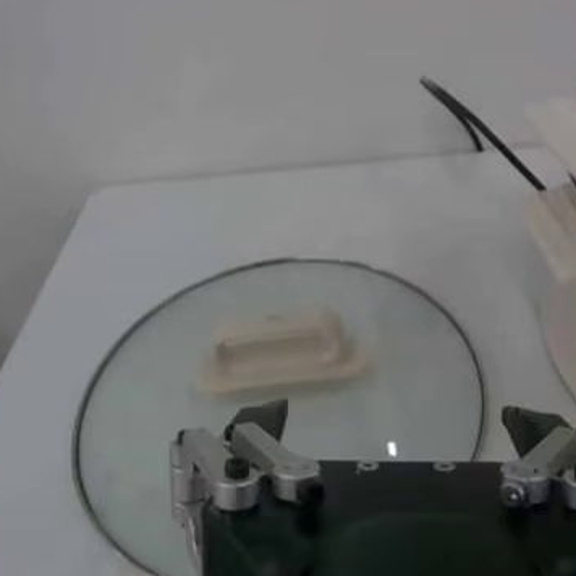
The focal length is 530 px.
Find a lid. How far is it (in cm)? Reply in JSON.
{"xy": [395, 408], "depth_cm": 35.9}
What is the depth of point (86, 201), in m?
0.591
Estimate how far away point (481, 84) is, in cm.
58.3
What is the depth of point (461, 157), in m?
0.617
